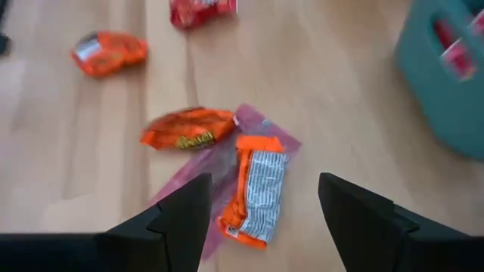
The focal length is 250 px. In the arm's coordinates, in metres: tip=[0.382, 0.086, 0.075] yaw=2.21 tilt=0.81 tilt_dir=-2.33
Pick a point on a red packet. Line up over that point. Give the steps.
Red packet: at (189, 18)
Going straight down, the gripper lands at: (274, 203)
Offset right in the picture ≈ -0.076 m
Offset up in the picture ≈ 0.185 m
Picture right, in the arm's axes = (cos(yaw), sin(yaw)) = (cos(2.21), sin(2.21)) = (-0.597, 0.803)
Picture up, in the arm's axes = (-sin(yaw), cos(yaw)) = (-0.803, -0.597)
Move = offset right * picture right + offset up * picture up = -0.076 * (-0.597, 0.803) + 0.185 * (-0.803, -0.597) = (-0.103, -0.171) m
New position = tip + move = (0.382, 0.086) + (-0.103, -0.171) = (0.279, -0.085) m
Length of the move = sqrt((-0.103)^2 + (-0.171)^2) = 0.200 m
Lined up before the move (within 0.02 m)? 0.200 >= 0.02, so no
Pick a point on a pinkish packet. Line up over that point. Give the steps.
Pinkish packet: at (214, 161)
Going straight down, the gripper lands at: (274, 203)
Offset right in the picture ≈ -0.046 m
Offset up in the picture ≈ 0.035 m
Picture right, in the arm's axes = (cos(yaw), sin(yaw)) = (cos(2.21), sin(2.21)) = (-0.597, 0.803)
Picture up, in the arm's axes = (-sin(yaw), cos(yaw)) = (-0.803, -0.597)
Move = offset right * picture right + offset up * picture up = -0.046 * (-0.597, 0.803) + 0.035 * (-0.803, -0.597) = (-0.001, -0.058) m
New position = tip + move = (0.382, 0.086) + (-0.001, -0.058) = (0.381, 0.028) m
Length of the move = sqrt((-0.001)^2 + (-0.058)^2) = 0.058 m
Lined up before the move (within 0.02 m)? 0.058 >= 0.02, so no
